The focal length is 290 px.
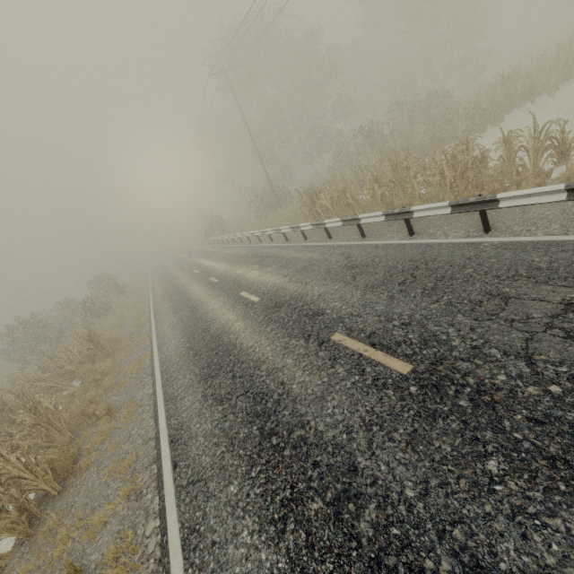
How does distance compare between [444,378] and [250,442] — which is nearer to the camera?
[444,378]

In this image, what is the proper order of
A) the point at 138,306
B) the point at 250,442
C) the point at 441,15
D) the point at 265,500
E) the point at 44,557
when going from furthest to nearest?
the point at 441,15
the point at 138,306
the point at 44,557
the point at 250,442
the point at 265,500

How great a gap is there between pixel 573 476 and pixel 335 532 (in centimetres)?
205

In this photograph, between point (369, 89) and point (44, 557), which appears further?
point (369, 89)

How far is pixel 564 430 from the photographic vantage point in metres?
2.52

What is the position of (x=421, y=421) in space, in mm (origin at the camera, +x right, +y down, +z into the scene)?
(1512, 1512, 3215)

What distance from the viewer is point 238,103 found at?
23.8 metres

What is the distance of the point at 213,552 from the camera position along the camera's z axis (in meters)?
3.24

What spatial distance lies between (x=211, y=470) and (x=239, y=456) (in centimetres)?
51

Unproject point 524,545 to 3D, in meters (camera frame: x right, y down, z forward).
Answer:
(1.72, 1.88, 2.08)

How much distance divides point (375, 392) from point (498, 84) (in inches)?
838

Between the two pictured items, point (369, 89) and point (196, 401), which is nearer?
point (196, 401)

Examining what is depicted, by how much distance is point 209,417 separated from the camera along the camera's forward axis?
5340 mm

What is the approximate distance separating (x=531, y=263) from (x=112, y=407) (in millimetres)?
10263

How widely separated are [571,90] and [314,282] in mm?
17715

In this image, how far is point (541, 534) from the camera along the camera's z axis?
2084 millimetres

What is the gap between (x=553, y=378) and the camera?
292cm

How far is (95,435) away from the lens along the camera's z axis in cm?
750

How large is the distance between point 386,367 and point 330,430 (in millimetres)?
1194

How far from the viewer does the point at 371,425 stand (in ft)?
11.5

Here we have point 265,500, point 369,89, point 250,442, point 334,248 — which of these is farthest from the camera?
point 369,89

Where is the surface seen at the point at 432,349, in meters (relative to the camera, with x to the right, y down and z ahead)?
(2.03, 0.87, 4.00)

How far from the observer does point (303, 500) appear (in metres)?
3.18
